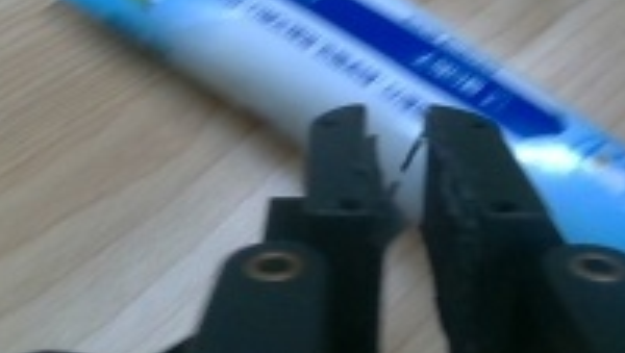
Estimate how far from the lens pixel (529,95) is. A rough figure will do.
Around 5 inches.
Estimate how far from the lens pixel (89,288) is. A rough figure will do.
Around 6 inches.
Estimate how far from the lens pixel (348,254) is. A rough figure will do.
Around 3 inches.
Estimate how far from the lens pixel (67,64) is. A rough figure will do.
Around 7 inches.
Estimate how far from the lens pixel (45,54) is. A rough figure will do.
Around 7 inches.
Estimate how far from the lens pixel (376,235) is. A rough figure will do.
Around 3 inches.
